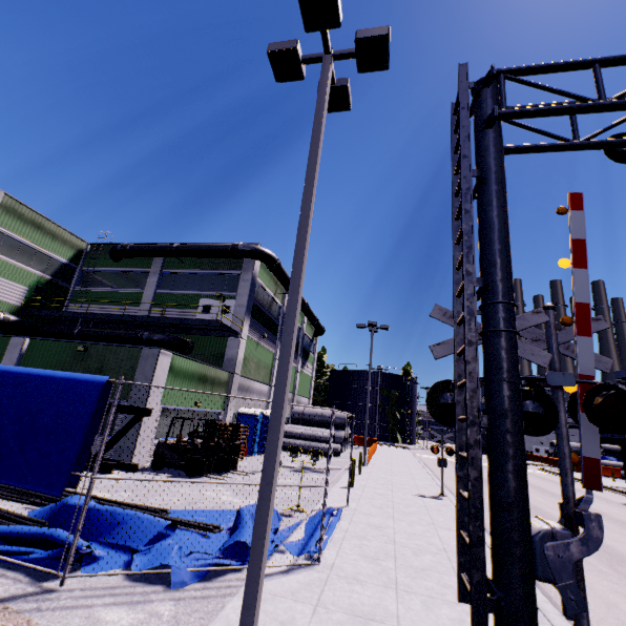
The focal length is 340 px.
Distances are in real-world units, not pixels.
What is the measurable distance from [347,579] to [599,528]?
13.9 feet

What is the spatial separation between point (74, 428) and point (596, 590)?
11.8 meters

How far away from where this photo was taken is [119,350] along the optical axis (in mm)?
16195

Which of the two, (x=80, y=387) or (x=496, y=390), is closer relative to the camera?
(x=496, y=390)

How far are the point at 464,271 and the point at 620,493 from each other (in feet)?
116

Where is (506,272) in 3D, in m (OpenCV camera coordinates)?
(2.78, -0.58, 4.81)

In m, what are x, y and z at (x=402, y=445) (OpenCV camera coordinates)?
(14.21, 20.98, 53.57)

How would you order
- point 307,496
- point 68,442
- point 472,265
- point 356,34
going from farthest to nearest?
point 307,496, point 356,34, point 68,442, point 472,265

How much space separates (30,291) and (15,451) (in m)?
25.3

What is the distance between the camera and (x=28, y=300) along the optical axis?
82.4 feet

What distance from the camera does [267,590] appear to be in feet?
18.5

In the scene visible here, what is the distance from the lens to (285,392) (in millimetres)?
4733

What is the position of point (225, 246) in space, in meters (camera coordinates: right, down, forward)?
(-6.46, -4.93, 24.68)

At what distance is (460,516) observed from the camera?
4.52 meters

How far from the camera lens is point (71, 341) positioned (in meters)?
16.7

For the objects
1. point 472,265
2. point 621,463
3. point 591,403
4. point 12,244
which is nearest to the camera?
point 472,265

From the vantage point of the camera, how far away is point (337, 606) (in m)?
5.43

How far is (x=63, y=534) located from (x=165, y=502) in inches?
179

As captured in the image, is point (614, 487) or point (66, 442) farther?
point (614, 487)

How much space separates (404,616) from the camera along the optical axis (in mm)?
5402

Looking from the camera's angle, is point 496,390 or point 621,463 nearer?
point 496,390

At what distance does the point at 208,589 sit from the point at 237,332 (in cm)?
1857

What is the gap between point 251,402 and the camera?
2658cm
